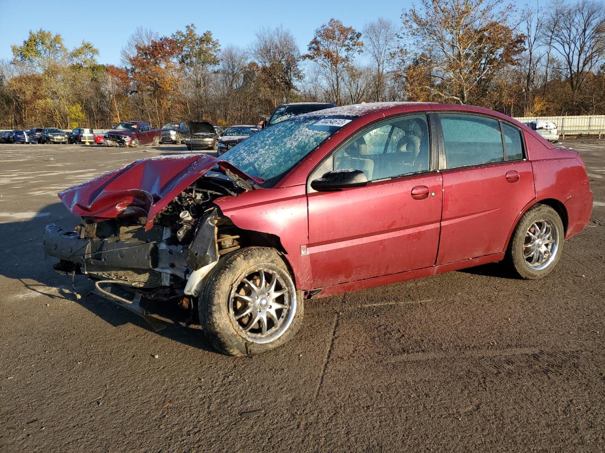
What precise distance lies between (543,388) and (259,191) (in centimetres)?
217

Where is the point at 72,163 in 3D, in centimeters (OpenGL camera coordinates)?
(-966, 265, -1961)

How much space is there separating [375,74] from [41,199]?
3807 centimetres

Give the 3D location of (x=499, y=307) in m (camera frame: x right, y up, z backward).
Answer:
(1.67, -0.69, -3.96)

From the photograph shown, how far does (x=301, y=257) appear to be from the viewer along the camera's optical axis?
3.33m

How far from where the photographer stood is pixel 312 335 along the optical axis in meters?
3.50

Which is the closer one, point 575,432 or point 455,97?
point 575,432

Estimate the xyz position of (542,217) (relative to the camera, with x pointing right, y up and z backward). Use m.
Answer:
(2.31, 0.08, -4.49)

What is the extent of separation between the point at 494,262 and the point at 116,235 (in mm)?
3470

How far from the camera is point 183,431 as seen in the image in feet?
7.97

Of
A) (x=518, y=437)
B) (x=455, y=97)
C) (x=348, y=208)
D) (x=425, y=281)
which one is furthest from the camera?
(x=455, y=97)

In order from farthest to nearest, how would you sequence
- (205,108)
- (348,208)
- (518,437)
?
(205,108), (348,208), (518,437)

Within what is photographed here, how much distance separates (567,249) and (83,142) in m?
41.9

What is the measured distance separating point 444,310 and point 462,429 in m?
1.61

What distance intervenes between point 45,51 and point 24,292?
215ft

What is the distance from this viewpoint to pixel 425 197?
3742mm

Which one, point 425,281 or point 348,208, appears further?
point 425,281

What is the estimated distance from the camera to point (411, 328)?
11.7 feet

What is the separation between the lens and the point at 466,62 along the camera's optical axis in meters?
28.0

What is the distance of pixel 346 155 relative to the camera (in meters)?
3.60

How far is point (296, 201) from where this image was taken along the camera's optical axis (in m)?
3.29

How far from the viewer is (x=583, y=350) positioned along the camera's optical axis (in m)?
3.19

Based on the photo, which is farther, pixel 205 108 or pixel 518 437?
pixel 205 108
